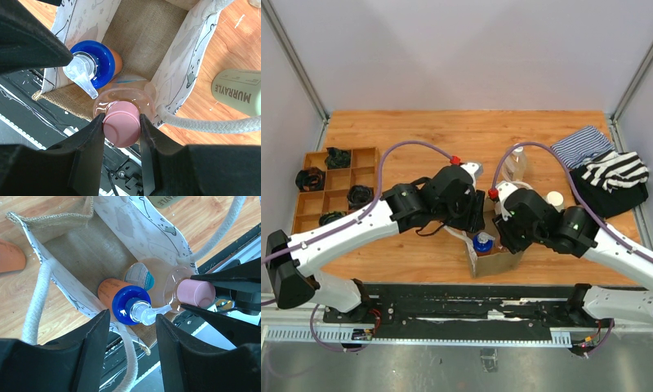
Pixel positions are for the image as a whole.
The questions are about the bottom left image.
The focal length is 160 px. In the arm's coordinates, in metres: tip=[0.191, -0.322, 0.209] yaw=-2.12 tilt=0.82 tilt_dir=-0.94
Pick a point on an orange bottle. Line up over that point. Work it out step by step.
Orange bottle: at (131, 305)
Spot straight below the gripper: (114, 303)
Error right in the image ≈ 0.015 m
Error up in the image ≈ 0.000 m
Image right, in the arm's axes = (cos(yaw), sin(yaw)) = (cos(-2.12), sin(-2.12)) = (-0.522, -0.853)
Image up, in the arm's axes = (-sin(yaw), cos(yaw)) = (0.853, -0.522)
Move = error right × image right + error up × image up = 0.015 × (-0.522, -0.853) + 0.000 × (0.853, -0.522) = (-0.008, -0.013) m
Target = tip + move = (0.191, -0.322) + (-0.008, -0.013) = (0.183, -0.335) m
Length of the move = √((-0.008)² + (-0.013)²) = 0.015 m
Lined up to begin with (within 0.02 m)? 0.015 < 0.02, so yes
